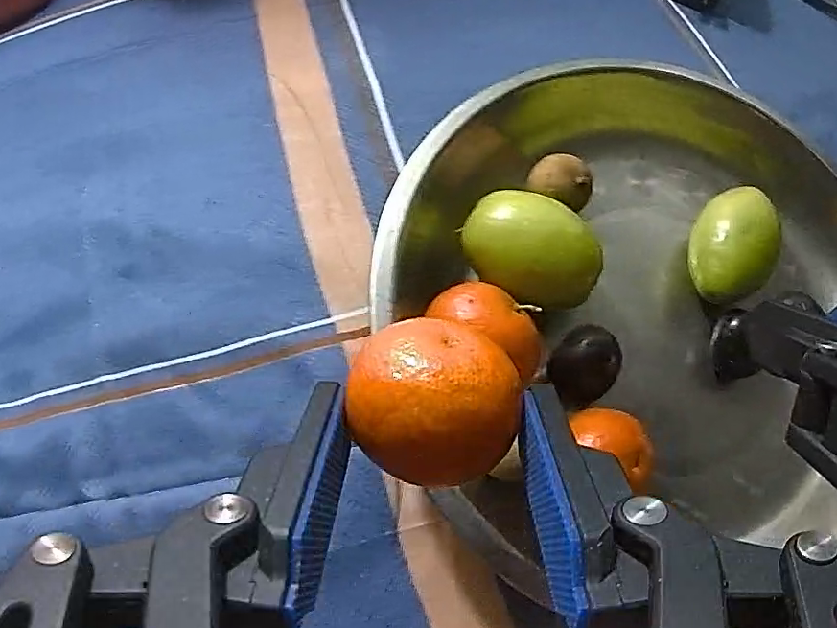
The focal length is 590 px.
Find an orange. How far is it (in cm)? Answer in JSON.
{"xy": [435, 396], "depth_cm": 10.4}
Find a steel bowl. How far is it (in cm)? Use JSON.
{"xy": [664, 136], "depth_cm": 25.8}
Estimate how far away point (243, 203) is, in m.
0.228
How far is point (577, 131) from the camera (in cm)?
25.2
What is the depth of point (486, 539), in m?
0.149
